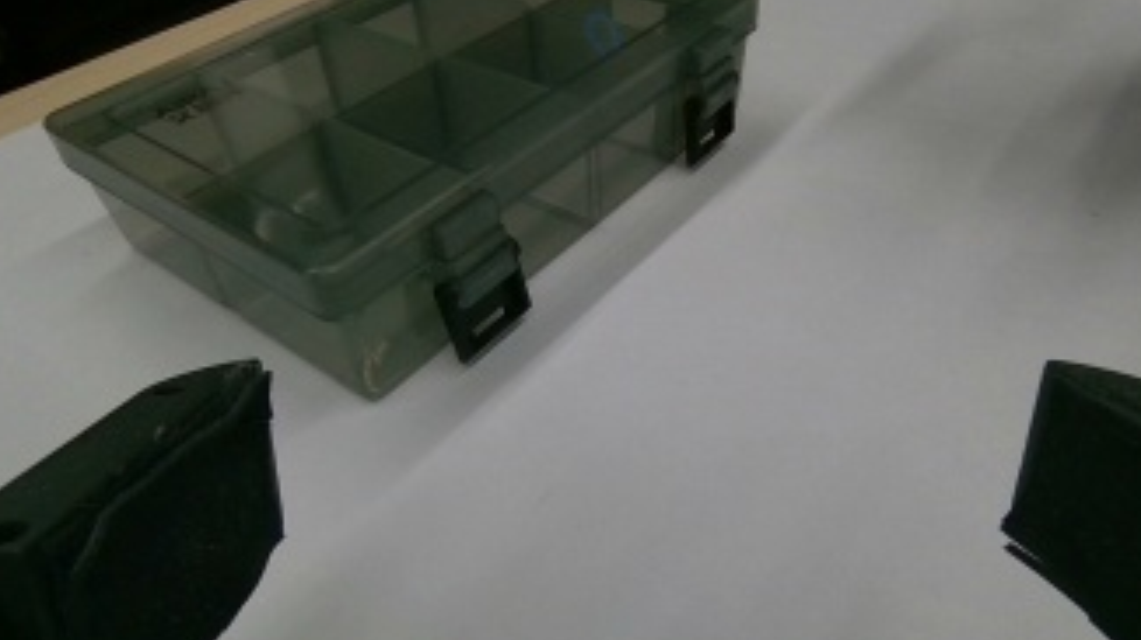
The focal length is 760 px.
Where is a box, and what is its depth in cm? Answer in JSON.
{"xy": [411, 159], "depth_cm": 20.4}
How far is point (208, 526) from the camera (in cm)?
7.8
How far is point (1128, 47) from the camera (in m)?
0.329
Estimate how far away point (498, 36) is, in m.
0.264
